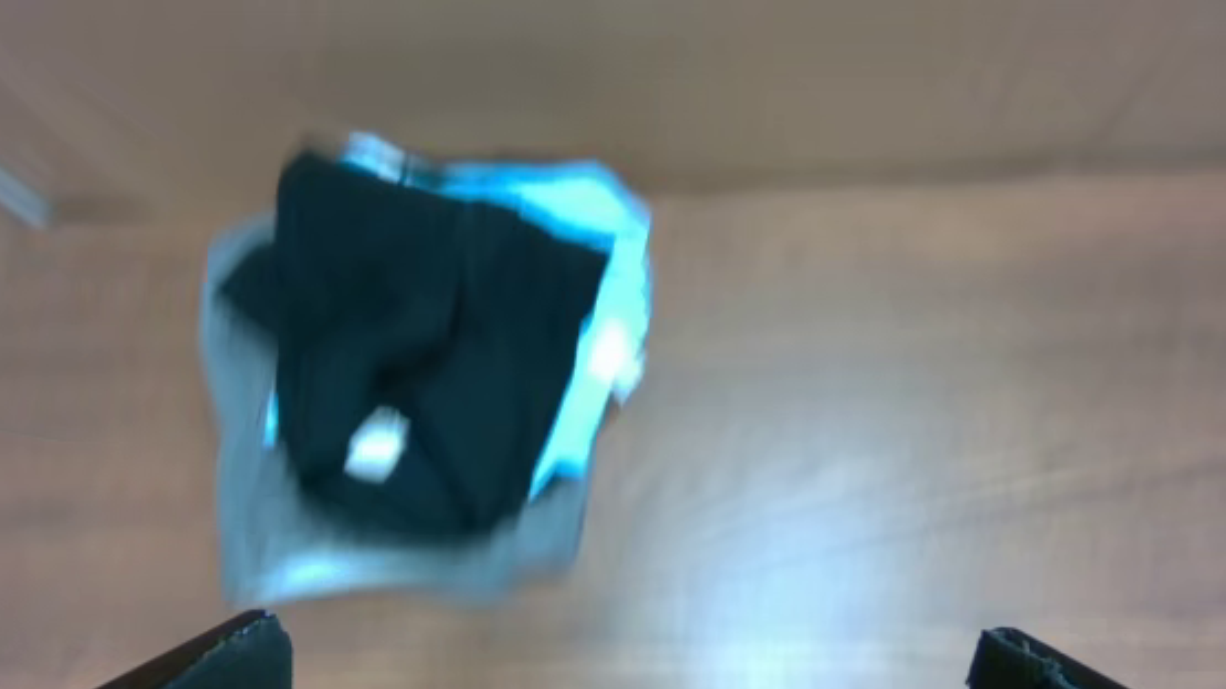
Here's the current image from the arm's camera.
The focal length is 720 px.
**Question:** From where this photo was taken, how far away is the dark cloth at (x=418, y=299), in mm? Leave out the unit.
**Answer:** 391

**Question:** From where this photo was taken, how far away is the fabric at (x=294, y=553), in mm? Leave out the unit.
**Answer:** 436

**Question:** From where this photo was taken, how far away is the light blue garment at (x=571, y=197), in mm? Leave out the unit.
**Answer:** 472

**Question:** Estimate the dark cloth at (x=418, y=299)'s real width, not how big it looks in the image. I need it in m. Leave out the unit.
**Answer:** 0.204

